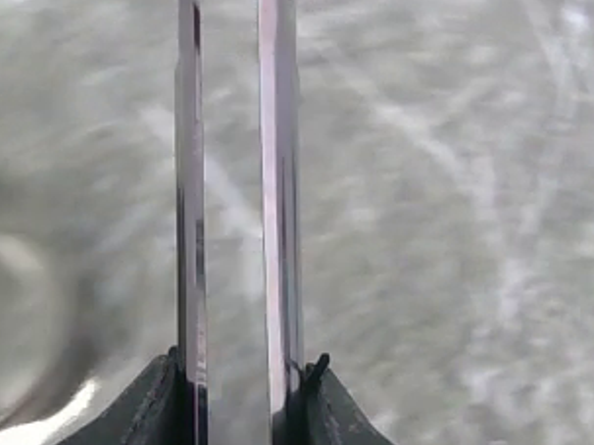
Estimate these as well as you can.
| point (161, 293) camera distance | 16.6 inches |
| point (161, 293) distance from point (95, 287) | 1.4 inches |
| point (2, 302) depth estimate | 15.8 inches |
| measured depth of point (95, 287) | 16.3 inches |
| distance camera to point (410, 310) | 17.8 inches |
| point (124, 51) → point (410, 310) length | 8.8 inches |
| point (449, 418) z distance from camera | 17.4 inches |
